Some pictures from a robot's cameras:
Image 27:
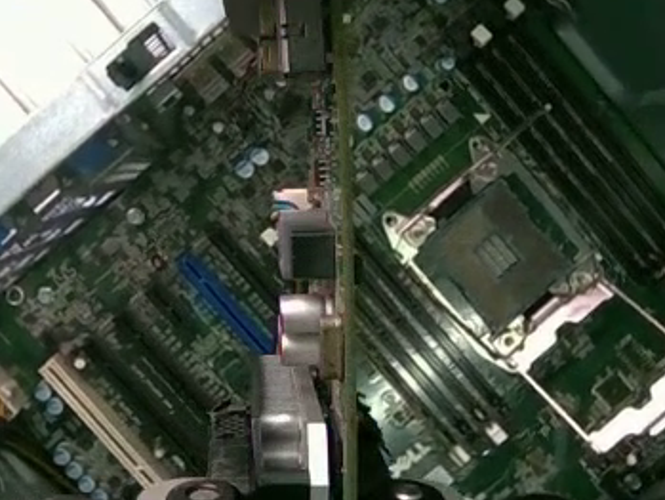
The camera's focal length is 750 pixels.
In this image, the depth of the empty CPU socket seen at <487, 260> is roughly 377 millimetres.
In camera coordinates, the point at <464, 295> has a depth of 377 millimetres.
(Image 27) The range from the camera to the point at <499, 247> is 377 millimetres.
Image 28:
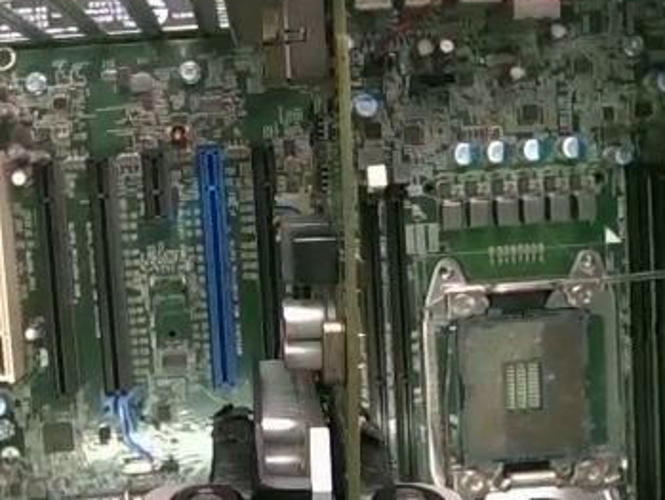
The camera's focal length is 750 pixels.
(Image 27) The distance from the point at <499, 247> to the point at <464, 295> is 29 millimetres.
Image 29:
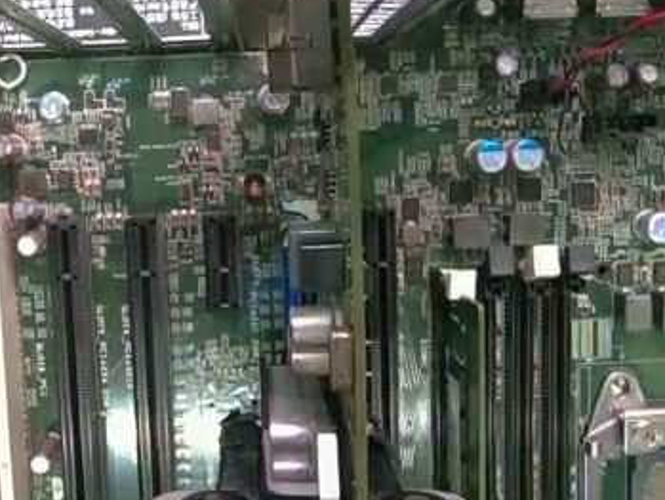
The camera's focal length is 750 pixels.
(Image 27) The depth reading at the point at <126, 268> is 360 millimetres.
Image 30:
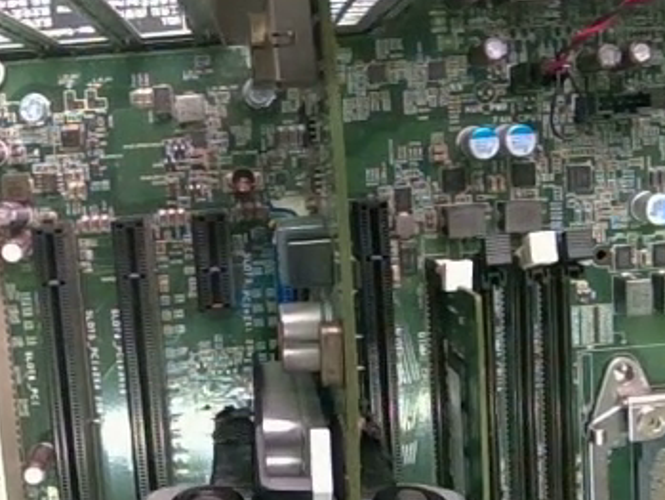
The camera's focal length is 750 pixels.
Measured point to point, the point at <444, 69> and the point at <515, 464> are 108 millimetres apart.
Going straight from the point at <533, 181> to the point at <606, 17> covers 48 millimetres.
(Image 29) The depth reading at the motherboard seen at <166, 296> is 199 millimetres.
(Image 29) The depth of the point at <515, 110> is 205 millimetres.
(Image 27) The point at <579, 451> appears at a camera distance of 394 millimetres.
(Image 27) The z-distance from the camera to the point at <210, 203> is 361 millimetres.
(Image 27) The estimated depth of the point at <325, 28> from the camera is 119 millimetres.
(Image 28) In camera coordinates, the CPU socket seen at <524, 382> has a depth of 305 millimetres.
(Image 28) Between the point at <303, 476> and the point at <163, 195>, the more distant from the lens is the point at <163, 195>.
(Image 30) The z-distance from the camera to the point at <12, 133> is 187 millimetres.
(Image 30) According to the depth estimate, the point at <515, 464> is 213 millimetres from the camera.
